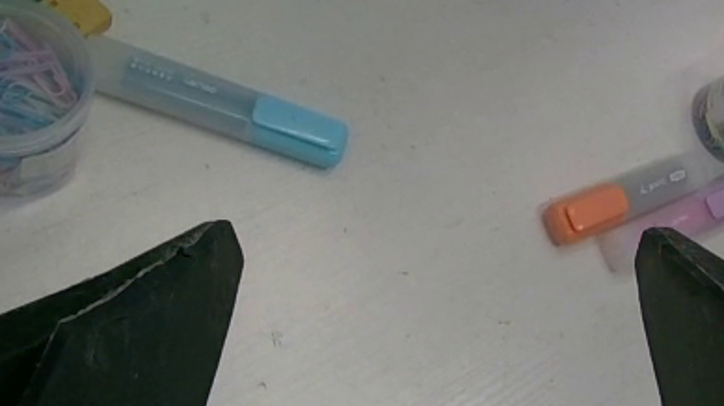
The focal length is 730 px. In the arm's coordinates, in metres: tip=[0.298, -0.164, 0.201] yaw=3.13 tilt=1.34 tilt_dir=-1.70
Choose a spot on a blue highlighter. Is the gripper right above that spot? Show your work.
Blue highlighter: pixel (136, 77)
Where the gripper would land: (249, 366)
Error right in the picture ≈ -0.064 m
Error up in the picture ≈ 0.111 m
Picture right, in the arm's axes = (cos(yaw), sin(yaw)) = (cos(3.13), sin(3.13)) = (-1.000, 0.012)
Picture up, in the arm's axes = (-sin(yaw), cos(yaw)) = (-0.012, -1.000)
Move = error right × picture right + error up × picture up = -0.064 × (-1.000, 0.012) + 0.111 × (-0.012, -1.000) = (0.063, -0.112) m
Goal = tip + move = (0.298, -0.164) + (0.063, -0.112) = (0.361, -0.276) m
Length of the move = √(0.063² + (-0.112)²) = 0.129 m
Lined up (within 0.02 m)? 0.129 ≥ 0.02, so no
